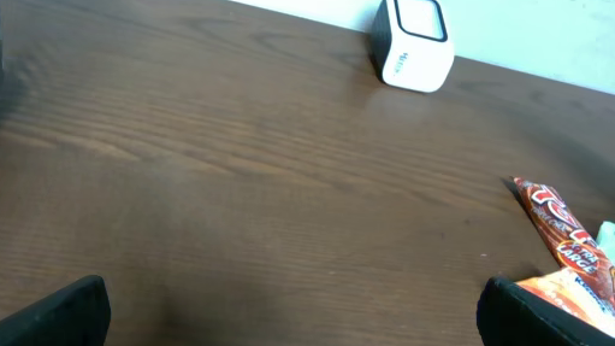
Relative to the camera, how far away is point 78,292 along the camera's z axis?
87mm

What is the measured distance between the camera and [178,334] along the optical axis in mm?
219

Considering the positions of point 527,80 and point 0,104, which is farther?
point 527,80

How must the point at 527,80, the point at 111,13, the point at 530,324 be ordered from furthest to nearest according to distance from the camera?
the point at 527,80 > the point at 111,13 > the point at 530,324

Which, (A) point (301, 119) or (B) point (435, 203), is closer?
(B) point (435, 203)

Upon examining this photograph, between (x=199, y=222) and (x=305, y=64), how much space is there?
0.281 metres

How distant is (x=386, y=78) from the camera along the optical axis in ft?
1.653

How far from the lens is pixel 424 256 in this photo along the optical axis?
1.042 feet

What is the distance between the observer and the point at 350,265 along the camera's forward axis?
29.0cm

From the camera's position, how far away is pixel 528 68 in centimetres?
69.3

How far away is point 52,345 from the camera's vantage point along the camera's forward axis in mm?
78

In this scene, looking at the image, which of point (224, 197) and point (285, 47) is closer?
point (224, 197)

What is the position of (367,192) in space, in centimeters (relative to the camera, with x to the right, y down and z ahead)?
(5.3, 1.7, 35.1)

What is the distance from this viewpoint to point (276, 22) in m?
0.549

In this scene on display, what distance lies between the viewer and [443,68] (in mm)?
499

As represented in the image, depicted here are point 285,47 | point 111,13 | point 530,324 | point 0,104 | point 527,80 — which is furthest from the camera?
point 527,80

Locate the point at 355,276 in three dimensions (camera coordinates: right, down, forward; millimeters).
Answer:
(34, 74, 284)

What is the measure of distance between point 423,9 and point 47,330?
546mm

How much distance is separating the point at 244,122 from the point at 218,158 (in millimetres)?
59

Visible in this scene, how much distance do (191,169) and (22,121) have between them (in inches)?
5.31

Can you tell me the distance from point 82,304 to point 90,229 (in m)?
0.181

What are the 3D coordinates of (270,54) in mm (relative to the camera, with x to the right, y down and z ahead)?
(-47, -146, 478)

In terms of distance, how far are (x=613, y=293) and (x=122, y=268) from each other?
36.4cm
